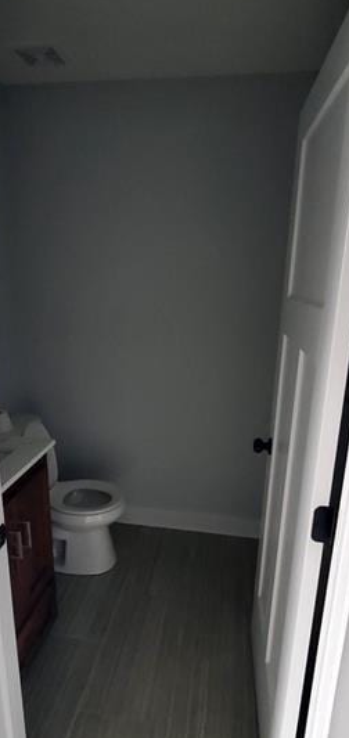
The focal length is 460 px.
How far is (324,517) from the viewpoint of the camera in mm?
891

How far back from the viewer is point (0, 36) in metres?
1.65

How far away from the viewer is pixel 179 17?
1531 millimetres

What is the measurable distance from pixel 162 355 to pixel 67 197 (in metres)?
0.90

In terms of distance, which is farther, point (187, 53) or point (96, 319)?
point (96, 319)

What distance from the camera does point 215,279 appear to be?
7.42ft

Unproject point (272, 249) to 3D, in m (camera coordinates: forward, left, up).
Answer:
(2.19, -0.46, 0.55)

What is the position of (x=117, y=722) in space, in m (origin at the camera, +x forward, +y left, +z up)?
(1.43, 0.19, -1.17)

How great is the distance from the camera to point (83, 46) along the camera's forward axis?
1746 mm

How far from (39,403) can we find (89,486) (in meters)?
0.59

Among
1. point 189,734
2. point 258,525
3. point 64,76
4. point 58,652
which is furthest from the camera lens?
point 258,525

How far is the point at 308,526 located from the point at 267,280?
1.49m

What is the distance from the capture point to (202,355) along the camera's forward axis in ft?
7.68

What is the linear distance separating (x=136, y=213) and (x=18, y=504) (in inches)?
57.6

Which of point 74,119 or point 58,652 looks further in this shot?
point 74,119

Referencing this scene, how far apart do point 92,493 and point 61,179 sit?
5.11 ft

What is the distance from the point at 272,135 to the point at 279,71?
0.75ft

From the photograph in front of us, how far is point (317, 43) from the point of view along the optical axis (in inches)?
67.8

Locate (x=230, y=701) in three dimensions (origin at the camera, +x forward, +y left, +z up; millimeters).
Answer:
(1520, -196, -1165)

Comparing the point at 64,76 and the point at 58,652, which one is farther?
the point at 64,76

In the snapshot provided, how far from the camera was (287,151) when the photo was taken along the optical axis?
6.88 feet

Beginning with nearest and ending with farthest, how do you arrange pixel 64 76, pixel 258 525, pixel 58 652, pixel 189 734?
pixel 189 734 < pixel 58 652 < pixel 64 76 < pixel 258 525

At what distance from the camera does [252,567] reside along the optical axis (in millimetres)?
2241
